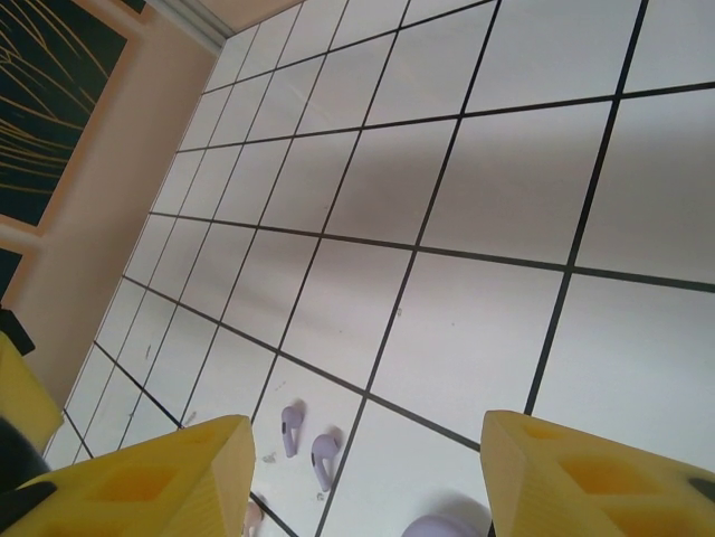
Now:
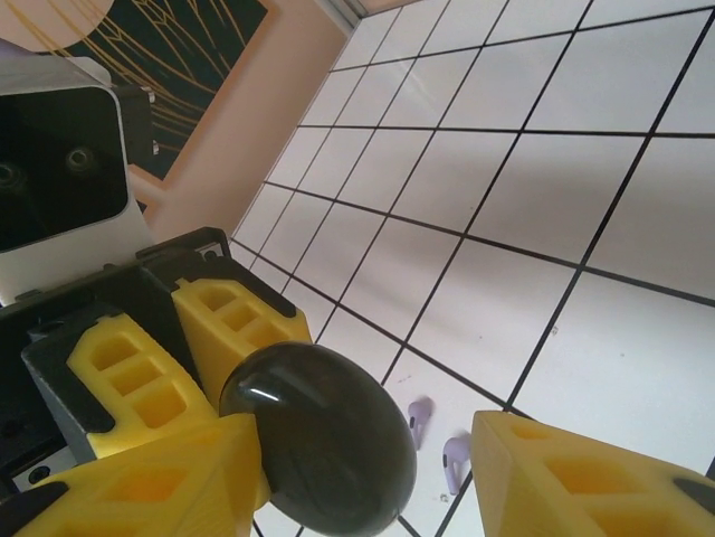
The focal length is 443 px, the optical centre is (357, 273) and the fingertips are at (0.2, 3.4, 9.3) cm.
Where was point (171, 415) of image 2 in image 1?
out of view
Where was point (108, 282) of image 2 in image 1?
out of view
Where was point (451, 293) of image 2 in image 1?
[316, 292]
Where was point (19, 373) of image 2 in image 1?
out of view
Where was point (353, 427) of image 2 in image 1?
out of view
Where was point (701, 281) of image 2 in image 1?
[507, 243]
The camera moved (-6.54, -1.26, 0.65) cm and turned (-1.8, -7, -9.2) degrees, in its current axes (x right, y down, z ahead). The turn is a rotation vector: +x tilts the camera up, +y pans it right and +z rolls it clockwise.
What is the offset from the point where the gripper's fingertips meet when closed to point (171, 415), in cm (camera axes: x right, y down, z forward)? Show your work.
Match in image 1: out of view, so can't triangulate
Estimated depth ~ 10.5 cm
Right of the camera = (x - centre x) * depth / focal length = (171 - 357) * 10.5 / 443 = -4.4 cm
Down from the camera = (y - centre y) * depth / focal length = (415 - 273) * 10.5 / 443 = 3.4 cm
From the fingertips = (right, down, depth) - fingertips = (-4.4, 3.4, 10.5) - (0.2, 3.4, 9.3) = (-4.6, 0.0, 1.2) cm
Is that point where the fingertips would close? maybe
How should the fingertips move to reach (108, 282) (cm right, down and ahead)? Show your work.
Match in image 1: out of view, so can't triangulate
Estimated depth ~ 13.8 cm
Right of the camera = (x - centre x) * depth / focal length = (108 - 357) * 13.8 / 443 = -7.8 cm
Down from the camera = (y - centre y) * depth / focal length = (282 - 273) * 13.8 / 443 = 0.3 cm
From the fingertips = (right, down, depth) - fingertips = (-7.8, 0.3, 13.8) - (0.2, 3.4, 9.3) = (-8.0, -3.1, 4.5) cm
Is that point where the fingertips would close? no
